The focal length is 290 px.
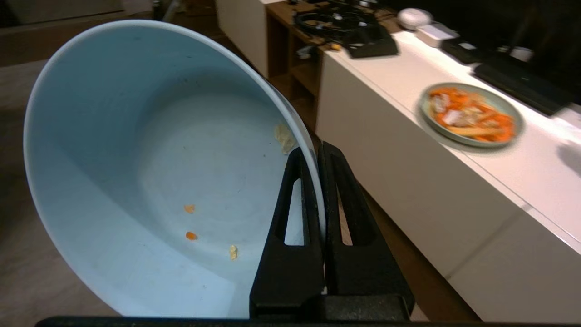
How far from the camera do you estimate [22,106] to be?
4.292 ft

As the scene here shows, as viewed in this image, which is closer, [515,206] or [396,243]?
[515,206]

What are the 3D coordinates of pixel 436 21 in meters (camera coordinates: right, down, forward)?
(0.460, -0.456, 0.907)

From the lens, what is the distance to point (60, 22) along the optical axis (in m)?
1.85

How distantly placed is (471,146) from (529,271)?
9.24 inches

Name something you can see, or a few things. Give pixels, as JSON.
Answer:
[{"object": "dish", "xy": [159, 159]}, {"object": "scraps", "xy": [191, 235]}]

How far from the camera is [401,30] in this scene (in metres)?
0.89

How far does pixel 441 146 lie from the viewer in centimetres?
56.1

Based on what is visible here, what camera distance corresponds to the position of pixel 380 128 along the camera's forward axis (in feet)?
2.33

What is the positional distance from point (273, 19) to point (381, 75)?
21.29 inches

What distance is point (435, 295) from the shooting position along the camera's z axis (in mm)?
757

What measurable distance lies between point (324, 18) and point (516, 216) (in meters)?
0.75

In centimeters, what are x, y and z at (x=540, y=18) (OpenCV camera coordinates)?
(58.2, -34.4, 66.7)

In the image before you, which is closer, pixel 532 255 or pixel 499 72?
pixel 532 255

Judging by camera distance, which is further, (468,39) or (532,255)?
(468,39)

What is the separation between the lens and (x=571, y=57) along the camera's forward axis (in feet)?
2.11

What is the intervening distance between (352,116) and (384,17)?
405mm

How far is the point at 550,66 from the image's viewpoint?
684 millimetres
